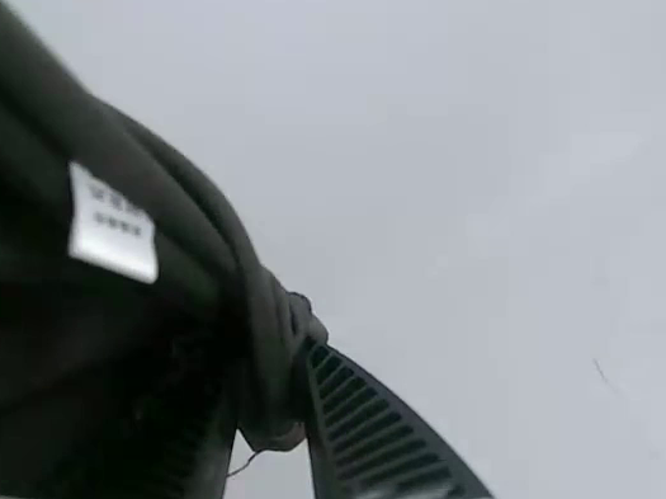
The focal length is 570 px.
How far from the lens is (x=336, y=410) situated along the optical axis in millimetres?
101

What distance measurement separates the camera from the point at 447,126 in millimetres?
386

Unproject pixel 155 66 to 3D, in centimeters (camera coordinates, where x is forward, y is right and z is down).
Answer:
(35.3, -11.1, -11.4)

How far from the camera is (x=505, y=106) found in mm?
385

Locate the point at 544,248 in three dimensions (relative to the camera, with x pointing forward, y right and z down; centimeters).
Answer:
(41.6, 15.2, -0.1)

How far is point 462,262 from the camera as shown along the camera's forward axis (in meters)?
0.415

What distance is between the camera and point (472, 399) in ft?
1.447

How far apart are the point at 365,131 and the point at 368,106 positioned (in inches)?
0.65

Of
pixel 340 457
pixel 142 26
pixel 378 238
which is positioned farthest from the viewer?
pixel 378 238

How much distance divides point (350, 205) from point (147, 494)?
0.323 meters

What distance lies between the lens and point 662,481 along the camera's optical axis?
450 mm

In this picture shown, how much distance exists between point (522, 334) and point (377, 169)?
0.544 ft

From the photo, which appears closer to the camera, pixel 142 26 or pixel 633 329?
pixel 142 26

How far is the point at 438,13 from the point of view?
36.2 cm

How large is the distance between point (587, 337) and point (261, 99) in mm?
291

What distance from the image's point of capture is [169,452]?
0.296 feet

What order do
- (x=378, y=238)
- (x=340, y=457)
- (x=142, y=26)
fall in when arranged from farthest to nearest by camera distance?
1. (x=378, y=238)
2. (x=142, y=26)
3. (x=340, y=457)

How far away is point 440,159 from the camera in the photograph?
392 millimetres

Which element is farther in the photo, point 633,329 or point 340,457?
point 633,329

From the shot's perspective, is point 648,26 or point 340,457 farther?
point 648,26

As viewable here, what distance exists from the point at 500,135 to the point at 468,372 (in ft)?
0.580

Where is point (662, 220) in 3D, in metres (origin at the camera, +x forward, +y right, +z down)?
(0.413, 0.234, -0.021)

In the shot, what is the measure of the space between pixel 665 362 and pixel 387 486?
1.388ft
